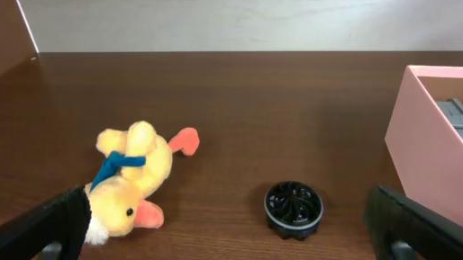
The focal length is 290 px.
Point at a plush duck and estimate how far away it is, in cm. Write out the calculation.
Location: (136, 150)
Opposite edges: (125, 234), (151, 126)
Apparent span = sqrt((151 - 125)**2 + (234 - 126)**2) = 111 px
Physical span ~ 9.6 cm
Distance = focal length * physical span / apparent span = 290 * 9.6 / 111 = 25.1 cm
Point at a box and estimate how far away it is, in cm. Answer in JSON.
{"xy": [447, 182], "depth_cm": 21.9}
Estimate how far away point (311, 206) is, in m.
0.262
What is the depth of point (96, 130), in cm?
41.6
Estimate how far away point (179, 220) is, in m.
0.283
